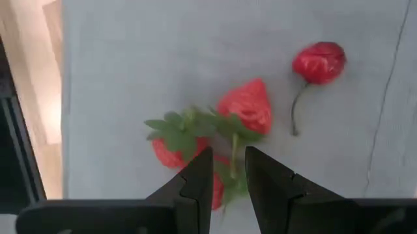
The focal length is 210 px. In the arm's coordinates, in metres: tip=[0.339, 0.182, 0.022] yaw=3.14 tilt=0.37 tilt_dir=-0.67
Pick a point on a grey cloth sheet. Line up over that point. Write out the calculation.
Grey cloth sheet: pixel (117, 58)
Spot straight below the gripper: (235, 145)
Error right in the picture ≈ -0.089 m
Error up in the picture ≈ 0.056 m
Picture right, in the arm's axes = (cos(yaw), sin(yaw)) = (cos(3.14), sin(3.14)) = (-1.000, 0.002)
Picture up, in the arm's axes = (-sin(yaw), cos(yaw)) = (-0.002, -1.000)
Move = error right × picture right + error up × picture up = -0.089 × (-1.000, 0.002) + 0.056 × (-0.002, -1.000) = (0.089, -0.056) m
Goal = tip + move = (0.339, 0.182) + (0.089, -0.056) = (0.428, 0.126) m
Distance to move = √(0.089² + (-0.056)²) = 0.105 m
Already lined up (within 0.02 m)? 0.105 ≥ 0.02, so no
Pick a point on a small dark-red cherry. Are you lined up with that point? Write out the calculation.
Small dark-red cherry: pixel (320, 62)
Spot straight below the gripper: (235, 145)
Error right in the picture ≈ 0.042 m
Error up in the picture ≈ 0.047 m
Picture right, in the arm's axes = (cos(yaw), sin(yaw)) = (cos(3.14), sin(3.14)) = (-1.000, 0.002)
Picture up, in the arm's axes = (-sin(yaw), cos(yaw)) = (-0.002, -1.000)
Move = error right × picture right + error up × picture up = 0.042 × (-1.000, 0.002) + 0.047 × (-0.002, -1.000) = (-0.042, -0.047) m
Goal = tip + move = (0.339, 0.182) + (-0.042, -0.047) = (0.297, 0.135) m
Distance to move = √((-0.042)² + (-0.047)²) = 0.063 m
Lined up (within 0.02 m)? 0.063 ≥ 0.02, so no
